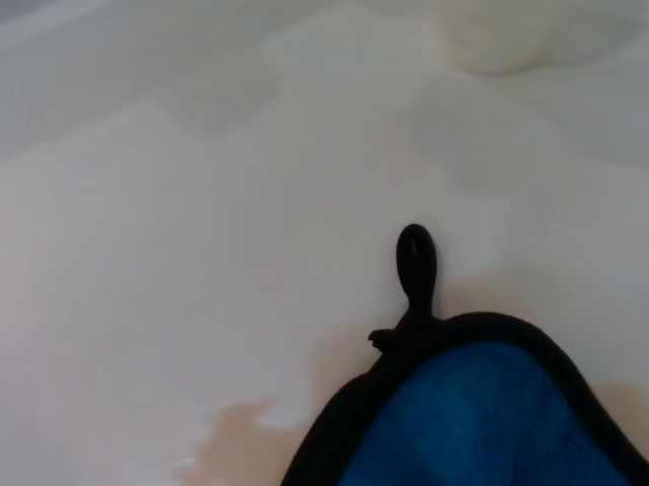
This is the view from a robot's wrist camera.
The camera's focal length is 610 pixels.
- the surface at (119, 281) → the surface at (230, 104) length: 0.085 meters.
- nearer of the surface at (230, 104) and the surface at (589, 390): The surface at (589, 390).
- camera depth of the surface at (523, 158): 0.224 meters.
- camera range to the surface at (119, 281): 0.229 meters.
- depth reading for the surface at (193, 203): 0.238 meters.
